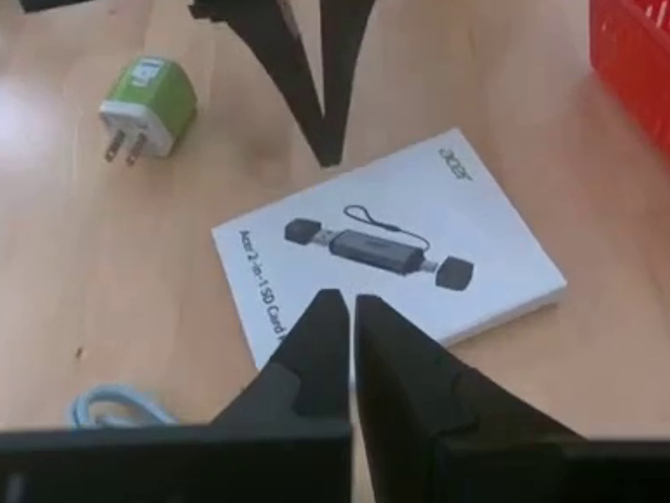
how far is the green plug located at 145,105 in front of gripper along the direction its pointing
about 0.178 m
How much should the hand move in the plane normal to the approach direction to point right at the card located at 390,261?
right 0.020 m, down 0.032 m
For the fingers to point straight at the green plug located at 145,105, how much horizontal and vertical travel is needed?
left 0.089 m, up 0.018 m
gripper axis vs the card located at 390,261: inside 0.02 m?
no
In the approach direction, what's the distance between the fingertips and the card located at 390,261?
about 0.107 m
